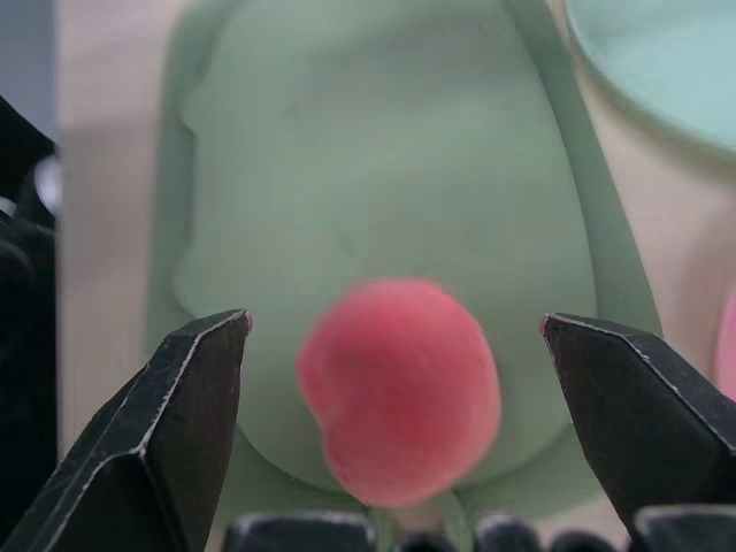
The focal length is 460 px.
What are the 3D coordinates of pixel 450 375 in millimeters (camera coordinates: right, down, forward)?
(24, 28, 126)

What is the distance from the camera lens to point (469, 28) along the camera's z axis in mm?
232

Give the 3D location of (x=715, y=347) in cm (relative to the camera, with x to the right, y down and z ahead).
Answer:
(12.7, 2.6, 16.2)

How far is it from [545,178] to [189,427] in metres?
0.18

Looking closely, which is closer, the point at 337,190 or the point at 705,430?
the point at 705,430

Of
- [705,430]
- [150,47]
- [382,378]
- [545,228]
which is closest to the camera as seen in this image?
[705,430]

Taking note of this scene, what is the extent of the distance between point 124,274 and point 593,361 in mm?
198

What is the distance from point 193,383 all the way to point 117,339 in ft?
0.50

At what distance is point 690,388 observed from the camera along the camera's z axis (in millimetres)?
64

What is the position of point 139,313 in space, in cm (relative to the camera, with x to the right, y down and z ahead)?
(-9.8, 1.7, 20.0)

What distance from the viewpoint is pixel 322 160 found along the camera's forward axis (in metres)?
0.21

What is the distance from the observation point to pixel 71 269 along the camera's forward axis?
0.695 feet

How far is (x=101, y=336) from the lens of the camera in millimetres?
199

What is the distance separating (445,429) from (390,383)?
0.77 inches

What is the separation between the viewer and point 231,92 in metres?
0.23

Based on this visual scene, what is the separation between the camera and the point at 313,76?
0.23 meters

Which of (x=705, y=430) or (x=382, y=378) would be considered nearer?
(x=705, y=430)

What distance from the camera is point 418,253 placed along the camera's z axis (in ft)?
0.62

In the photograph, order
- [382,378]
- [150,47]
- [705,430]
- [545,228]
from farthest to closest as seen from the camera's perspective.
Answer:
[150,47], [545,228], [382,378], [705,430]

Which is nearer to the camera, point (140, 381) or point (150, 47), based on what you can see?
point (140, 381)

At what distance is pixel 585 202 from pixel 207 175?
171 mm

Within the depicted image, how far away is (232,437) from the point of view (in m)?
0.09
